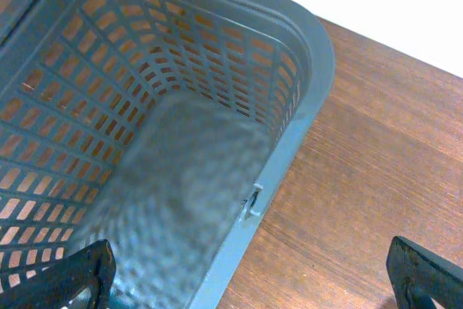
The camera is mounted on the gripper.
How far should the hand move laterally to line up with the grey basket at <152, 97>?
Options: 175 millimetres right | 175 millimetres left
175 millimetres left

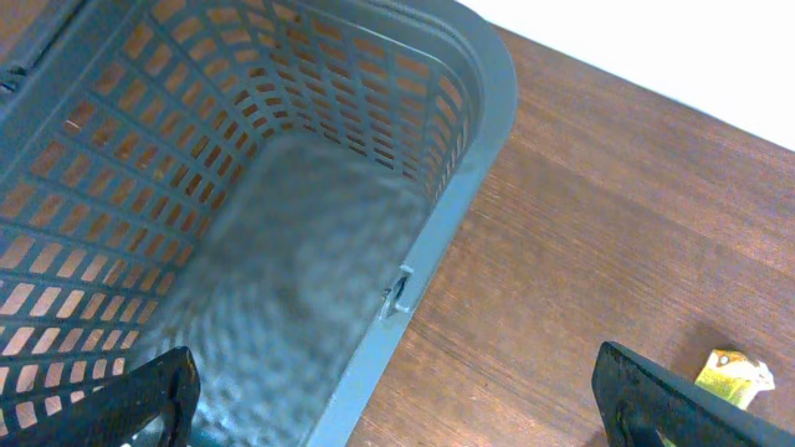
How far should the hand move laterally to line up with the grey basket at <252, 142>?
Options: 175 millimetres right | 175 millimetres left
175 millimetres left

